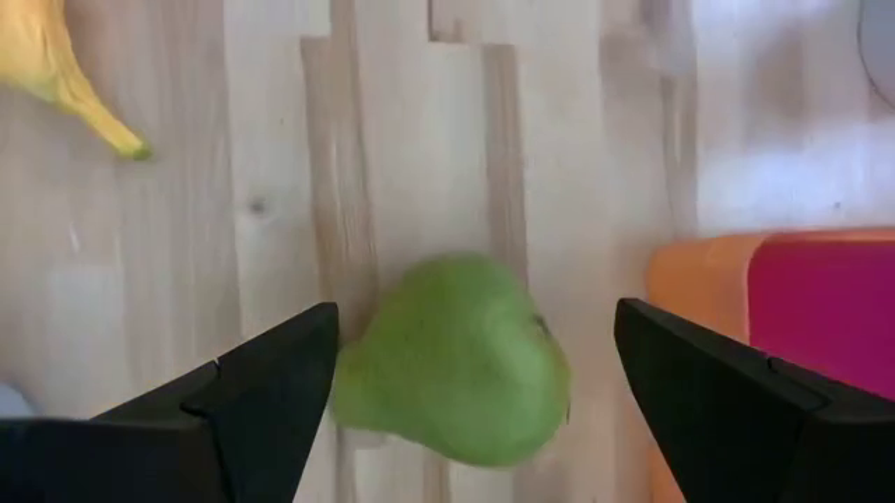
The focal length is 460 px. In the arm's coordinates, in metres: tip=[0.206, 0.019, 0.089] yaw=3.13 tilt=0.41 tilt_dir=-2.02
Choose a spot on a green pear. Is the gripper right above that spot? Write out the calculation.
Green pear: at (452, 382)
Spot straight below the gripper: (451, 305)
Error right in the picture ≈ -0.001 m
Error up in the picture ≈ -0.024 m
Picture right, in the arm's axes = (cos(yaw), sin(yaw)) = (cos(3.13), sin(3.13)) = (-1.000, 0.012)
Picture up, in the arm's axes = (-sin(yaw), cos(yaw)) = (-0.012, -1.000)
Move = error right × picture right + error up × picture up = -0.001 × (-1.000, 0.012) + (-0.024) × (-0.012, -1.000) = (0.001, 0.024) m
New position = tip + move = (0.206, 0.019) + (0.001, 0.024) = (0.207, 0.043) m
Distance to move = √(0.001² + 0.024²) = 0.024 m
Lined up (within 0.02 m)? 0.024 ≥ 0.02, so no
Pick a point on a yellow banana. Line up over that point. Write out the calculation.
Yellow banana: at (38, 63)
Spot straight below the gripper: (451, 305)
Error right in the picture ≈ -0.140 m
Error up in the picture ≈ 0.082 m
Picture right, in the arm's axes = (cos(yaw), sin(yaw)) = (cos(3.13), sin(3.13)) = (-1.000, 0.012)
Picture up, in the arm's axes = (-sin(yaw), cos(yaw)) = (-0.012, -1.000)
Move = error right × picture right + error up × picture up = -0.140 × (-1.000, 0.012) + 0.082 × (-0.012, -1.000) = (0.139, -0.084) m
New position = tip + move = (0.206, 0.019) + (0.139, -0.084) = (0.345, -0.065) m
Distance to move = √(0.139² + (-0.084)²) = 0.162 m
Already lined up (within 0.02 m)? 0.162 ≥ 0.02, so no
